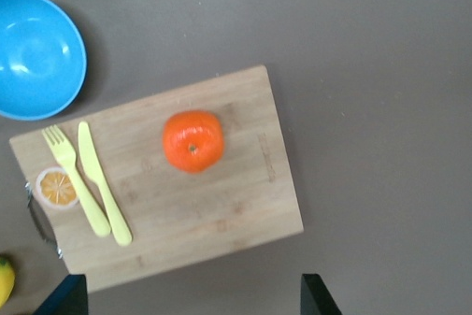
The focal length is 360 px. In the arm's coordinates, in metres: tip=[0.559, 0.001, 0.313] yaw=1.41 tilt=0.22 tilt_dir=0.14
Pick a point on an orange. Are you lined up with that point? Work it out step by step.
Orange: at (193, 134)
Going straight down, the gripper lands at: (193, 136)
Gap right in the image ≈ 0.000 m
Gap up in the image ≈ 0.003 m
Image right, in the arm's axes = (cos(yaw), sin(yaw)) = (cos(1.41), sin(1.41)) = (0.160, 0.987)
Image up, in the arm's axes = (-sin(yaw), cos(yaw)) = (-0.987, 0.160)
Move = gap right * image right + gap up * image up = 0.000 * (0.160, 0.987) + 0.003 * (-0.987, 0.160) = (-0.003, 0.000) m
Target = tip + move = (0.559, 0.001) + (-0.003, 0.000) = (0.556, 0.001) m
Length of the move = sqrt((-0.003)^2 + 0.000^2) = 0.003 m
Lined up (within 0.02 m)? 0.003 < 0.02, so yes
